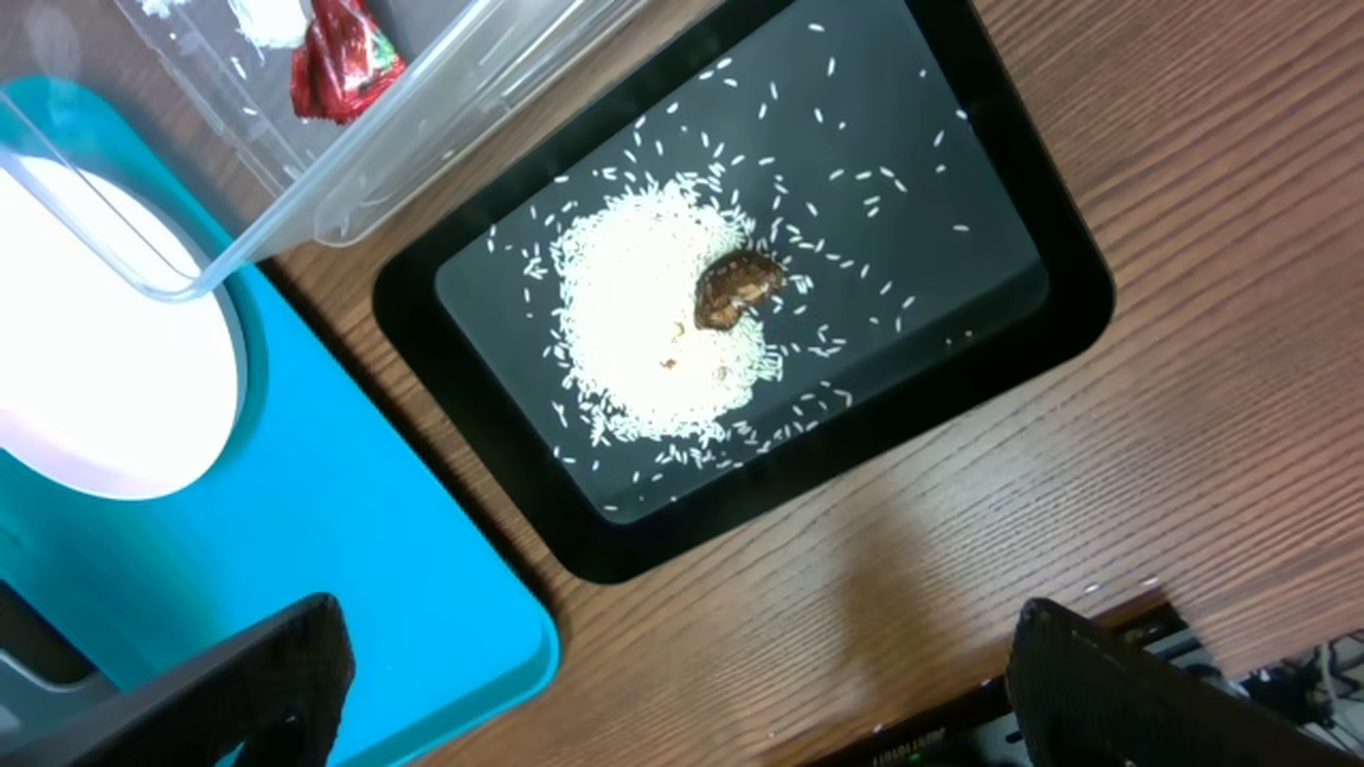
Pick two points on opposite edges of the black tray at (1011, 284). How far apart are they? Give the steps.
Real size ≈ 19.8 cm
Opposite edges: (630, 77), (834, 473)
Size in pixels = √((834 - 630)² + (473 - 77)²) = 445 px
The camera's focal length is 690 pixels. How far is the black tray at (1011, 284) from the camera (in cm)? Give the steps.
Distance from the camera = focal length · real size / size in pixels = 690 · 19.8 / 445 = 30.7 cm
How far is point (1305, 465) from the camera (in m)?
0.311
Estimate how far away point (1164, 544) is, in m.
0.334
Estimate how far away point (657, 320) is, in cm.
33.0
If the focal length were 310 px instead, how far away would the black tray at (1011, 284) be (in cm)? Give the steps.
Distance from the camera = focal length · real size / size in pixels = 310 · 19.8 / 445 = 13.8 cm
